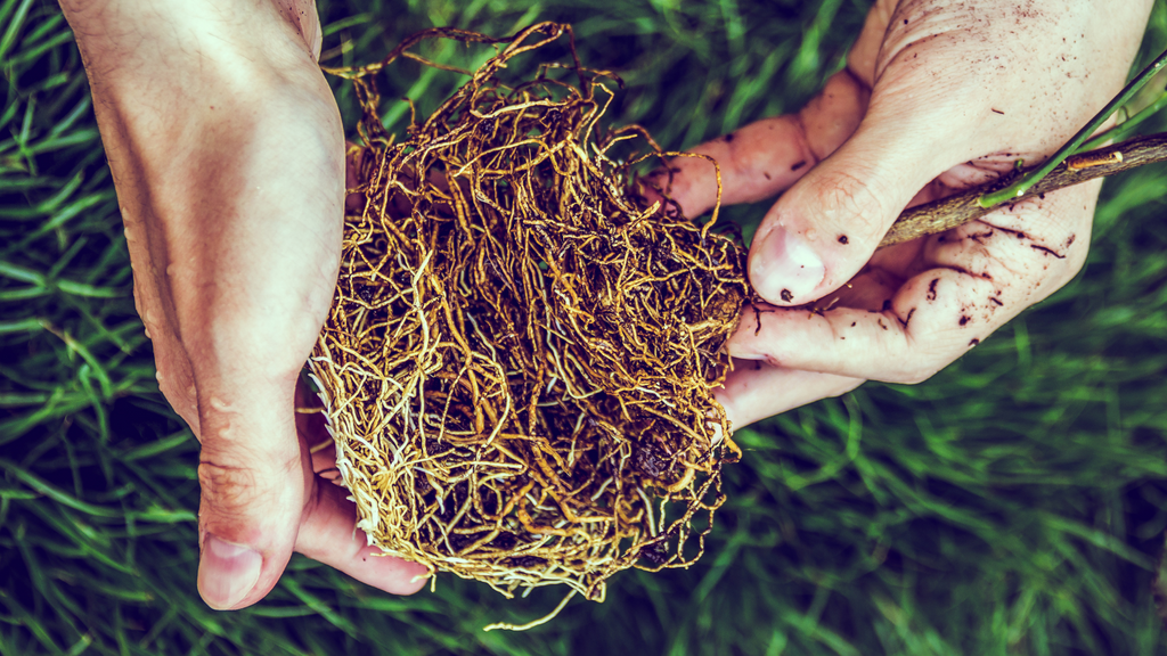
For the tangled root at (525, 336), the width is 101mm.
